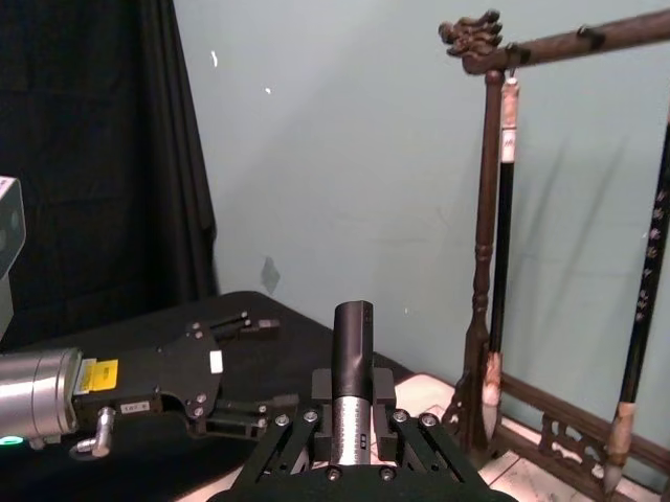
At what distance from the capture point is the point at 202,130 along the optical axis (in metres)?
0.862

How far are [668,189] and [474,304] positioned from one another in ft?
0.477

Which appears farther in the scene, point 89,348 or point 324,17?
point 89,348

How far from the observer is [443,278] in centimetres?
46.2

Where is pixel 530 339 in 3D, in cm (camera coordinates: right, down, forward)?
(18.9, 8.5, 39.3)

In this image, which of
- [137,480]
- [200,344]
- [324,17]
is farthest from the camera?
[324,17]

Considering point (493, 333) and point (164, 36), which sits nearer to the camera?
point (493, 333)

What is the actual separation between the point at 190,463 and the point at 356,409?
30.1 centimetres

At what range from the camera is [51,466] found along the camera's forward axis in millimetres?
381

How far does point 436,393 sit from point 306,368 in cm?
16.4

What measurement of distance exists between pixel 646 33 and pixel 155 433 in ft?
1.634

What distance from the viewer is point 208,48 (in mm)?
777

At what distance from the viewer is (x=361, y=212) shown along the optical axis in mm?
546

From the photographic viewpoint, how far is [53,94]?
730mm

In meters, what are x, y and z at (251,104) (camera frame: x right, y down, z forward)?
(-0.138, -0.250, 0.698)

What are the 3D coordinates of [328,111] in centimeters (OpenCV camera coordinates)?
(-0.6, -18.9, 55.7)

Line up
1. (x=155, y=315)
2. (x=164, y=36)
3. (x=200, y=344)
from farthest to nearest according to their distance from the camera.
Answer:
(x=164, y=36)
(x=155, y=315)
(x=200, y=344)

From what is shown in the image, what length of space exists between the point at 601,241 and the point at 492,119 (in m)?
0.148

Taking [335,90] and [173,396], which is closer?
[173,396]

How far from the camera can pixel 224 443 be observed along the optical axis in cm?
40.0

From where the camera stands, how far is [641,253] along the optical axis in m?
0.310

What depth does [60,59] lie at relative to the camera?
728mm

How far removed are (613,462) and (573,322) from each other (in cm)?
14.1
